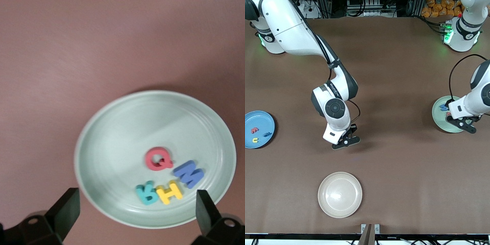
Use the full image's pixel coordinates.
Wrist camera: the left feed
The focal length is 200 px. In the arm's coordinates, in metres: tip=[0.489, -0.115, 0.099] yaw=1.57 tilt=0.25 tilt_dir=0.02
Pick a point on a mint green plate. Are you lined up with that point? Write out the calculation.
Mint green plate: pixel (113, 123)
Where the gripper would land: (142, 145)
Offset right in the picture ≈ -0.035 m
Offset up in the picture ≈ 0.033 m
Picture right, in the arm's axes = (cos(yaw), sin(yaw)) = (cos(1.57), sin(1.57)) = (0.001, 1.000)
Picture up, in the arm's axes = (-sin(yaw), cos(yaw)) = (-1.000, 0.001)
Move = offset right × picture right + offset up × picture up = -0.035 × (0.001, 1.000) + 0.033 × (-1.000, 0.001) = (-0.033, -0.035) m
Goal = tip + move = (0.489, -0.115) + (-0.033, -0.035) = (0.456, -0.150) m
Length of the move = √((-0.033)² + (-0.035)²) = 0.048 m
Lined up (within 0.02 m)? 0.048 ≥ 0.02, so no
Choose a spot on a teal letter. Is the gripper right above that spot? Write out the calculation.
Teal letter: pixel (147, 193)
Where the gripper would land: (142, 145)
Offset right in the picture ≈ 0.004 m
Offset up in the picture ≈ -0.073 m
Picture right, in the arm's axes = (cos(yaw), sin(yaw)) = (cos(1.57), sin(1.57)) = (0.001, 1.000)
Picture up, in the arm's axes = (-sin(yaw), cos(yaw)) = (-1.000, 0.001)
Move = offset right × picture right + offset up × picture up = 0.004 × (0.001, 1.000) + (-0.073) × (-1.000, 0.001) = (0.073, 0.004) m
Goal = tip + move = (0.489, -0.115) + (0.073, 0.004) = (0.562, -0.111) m
Length of the move = √(0.073² + 0.004²) = 0.073 m
Lined up (within 0.02 m)? 0.073 ≥ 0.02, so no
